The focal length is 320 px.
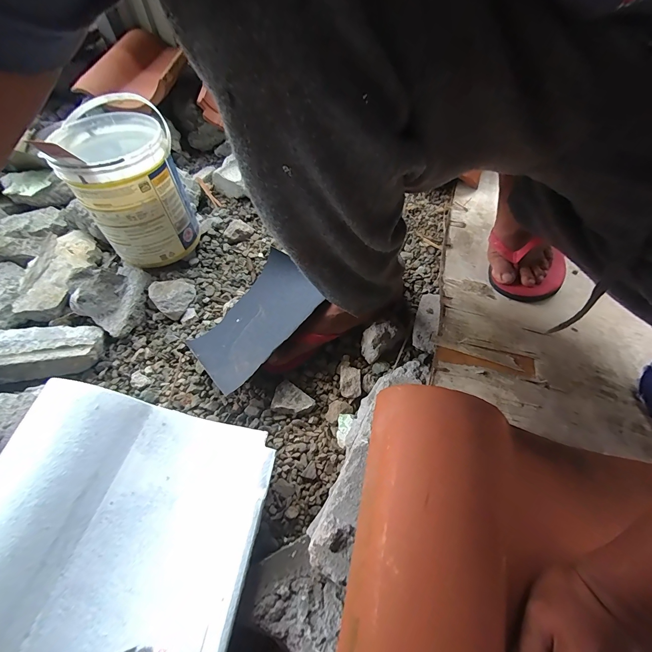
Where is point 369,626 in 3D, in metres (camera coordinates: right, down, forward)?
(0.031, 0.210, 0.224)

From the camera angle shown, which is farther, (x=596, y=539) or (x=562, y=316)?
(x=562, y=316)

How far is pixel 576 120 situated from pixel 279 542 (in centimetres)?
50.6

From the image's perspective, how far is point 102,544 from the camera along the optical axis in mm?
348

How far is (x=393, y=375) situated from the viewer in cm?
43.1

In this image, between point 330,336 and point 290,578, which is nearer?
point 290,578

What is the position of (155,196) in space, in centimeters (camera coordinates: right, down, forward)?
(-28.2, -21.4, 52.8)

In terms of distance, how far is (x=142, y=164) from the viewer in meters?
0.49

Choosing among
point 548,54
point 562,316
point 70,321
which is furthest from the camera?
point 70,321

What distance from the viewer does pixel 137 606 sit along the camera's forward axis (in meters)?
0.33

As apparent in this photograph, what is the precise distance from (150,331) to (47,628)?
38.3 cm

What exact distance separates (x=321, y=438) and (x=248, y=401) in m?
0.12

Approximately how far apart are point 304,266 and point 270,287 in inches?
8.28

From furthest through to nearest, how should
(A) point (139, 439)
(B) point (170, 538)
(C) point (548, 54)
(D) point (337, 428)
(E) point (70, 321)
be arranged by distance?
1. (E) point (70, 321)
2. (D) point (337, 428)
3. (A) point (139, 439)
4. (B) point (170, 538)
5. (C) point (548, 54)

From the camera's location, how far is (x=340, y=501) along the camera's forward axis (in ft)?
1.13

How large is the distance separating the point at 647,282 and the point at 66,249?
34.55 inches

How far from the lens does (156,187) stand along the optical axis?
52.4 cm

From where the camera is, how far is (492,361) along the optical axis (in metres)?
0.40

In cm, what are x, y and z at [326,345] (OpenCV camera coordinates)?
(0.0, 3.1, 51.5)

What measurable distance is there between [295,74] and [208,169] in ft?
2.64

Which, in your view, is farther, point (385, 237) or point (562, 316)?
point (562, 316)

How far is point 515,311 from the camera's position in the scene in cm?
48.8

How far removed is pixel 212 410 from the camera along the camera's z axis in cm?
48.0
